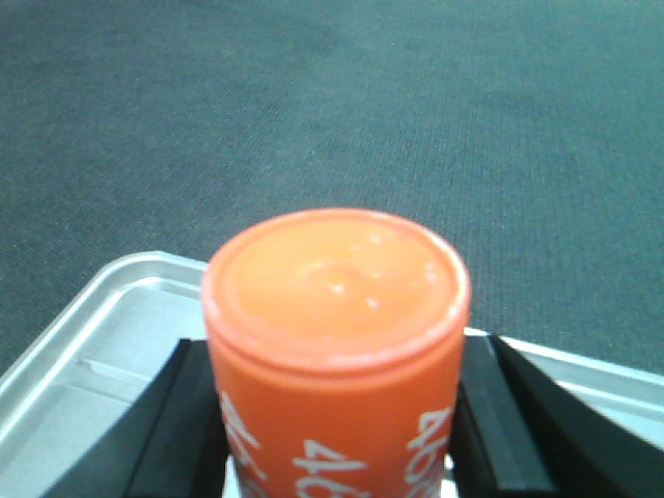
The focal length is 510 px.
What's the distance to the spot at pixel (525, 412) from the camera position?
Looks like 0.082 m.
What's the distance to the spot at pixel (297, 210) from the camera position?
Looks like 0.228 m.
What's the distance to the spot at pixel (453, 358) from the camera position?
Looks like 0.076 m.
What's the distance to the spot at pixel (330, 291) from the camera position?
Looks like 0.080 m.
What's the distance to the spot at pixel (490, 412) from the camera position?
Looks like 0.082 m.
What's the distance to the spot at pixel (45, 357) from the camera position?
Looks like 0.157 m.
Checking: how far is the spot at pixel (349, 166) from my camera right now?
Around 0.258 m.
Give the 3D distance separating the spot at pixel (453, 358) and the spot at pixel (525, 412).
About 0.017 m.
